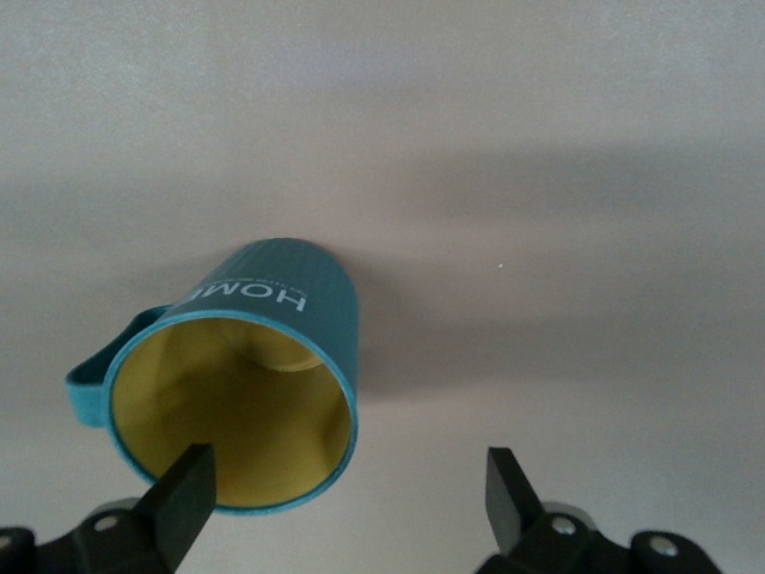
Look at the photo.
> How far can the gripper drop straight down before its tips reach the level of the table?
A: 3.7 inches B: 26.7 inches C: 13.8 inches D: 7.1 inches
A
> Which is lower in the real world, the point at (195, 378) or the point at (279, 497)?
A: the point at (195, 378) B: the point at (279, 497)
A
